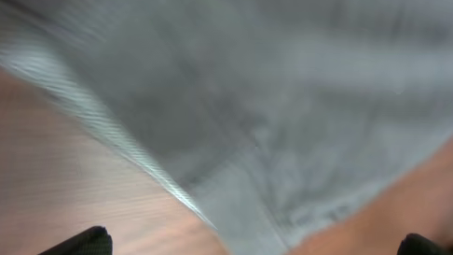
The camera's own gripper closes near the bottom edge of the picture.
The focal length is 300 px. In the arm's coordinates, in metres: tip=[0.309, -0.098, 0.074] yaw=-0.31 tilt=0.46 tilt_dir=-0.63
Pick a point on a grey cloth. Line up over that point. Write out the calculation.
Grey cloth: at (277, 82)
Where the gripper would land: (185, 116)
Offset right in the picture ~ 0.055 m
Offset up in the picture ~ 0.010 m
Picture right, in the arm's axes = (cos(yaw), sin(yaw)) = (cos(-0.31), sin(-0.31)) = (0.952, -0.305)
Picture up, in the arm's axes = (-sin(yaw), cos(yaw)) = (0.305, 0.952)
Move = offset right * picture right + offset up * picture up = 0.055 * (0.952, -0.305) + 0.010 * (0.305, 0.952) = (0.055, -0.007) m
Goal = tip + move = (0.309, -0.098) + (0.055, -0.007) = (0.364, -0.105) m
Length of the move = sqrt(0.055**2 + (-0.007)**2) = 0.055 m
Already lined up (within 0.02 m)? 0.055 >= 0.02, so no
